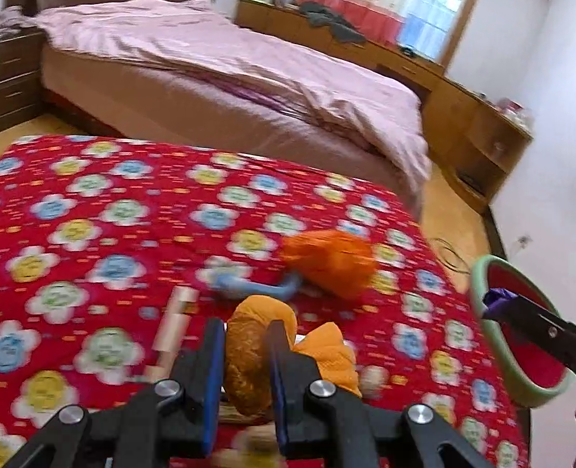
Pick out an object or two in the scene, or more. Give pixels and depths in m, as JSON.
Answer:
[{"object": "orange bag", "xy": [329, 260], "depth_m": 0.246}, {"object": "wooden block", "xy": [176, 328], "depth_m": 0.194}, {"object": "pink bed", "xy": [228, 58], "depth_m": 1.056}, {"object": "red flower quilt", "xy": [45, 241], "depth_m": 0.211}, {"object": "dark nightstand", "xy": [4, 74], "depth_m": 0.954}, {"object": "orange scrap", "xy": [329, 354], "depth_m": 0.134}]

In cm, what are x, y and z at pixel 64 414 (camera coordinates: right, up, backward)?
(-5.4, -4.5, -5.5)

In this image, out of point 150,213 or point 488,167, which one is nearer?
point 150,213

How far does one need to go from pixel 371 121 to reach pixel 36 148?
834 millimetres

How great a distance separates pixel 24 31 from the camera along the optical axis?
0.94 metres

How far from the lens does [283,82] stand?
0.97 metres

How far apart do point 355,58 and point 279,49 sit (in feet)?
4.76

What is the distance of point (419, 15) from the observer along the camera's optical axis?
274.6 centimetres

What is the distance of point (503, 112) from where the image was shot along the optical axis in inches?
83.98

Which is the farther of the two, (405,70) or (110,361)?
(405,70)

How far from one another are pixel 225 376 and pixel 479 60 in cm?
375.3

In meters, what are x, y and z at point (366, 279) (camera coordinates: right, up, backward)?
(0.066, -0.038, -0.261)

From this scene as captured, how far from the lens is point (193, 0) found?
213.0 cm

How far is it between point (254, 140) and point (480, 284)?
80.5 cm

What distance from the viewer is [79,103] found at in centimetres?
118.0

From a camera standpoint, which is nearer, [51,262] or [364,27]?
[51,262]

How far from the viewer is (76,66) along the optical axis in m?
1.08

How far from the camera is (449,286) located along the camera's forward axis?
353 mm
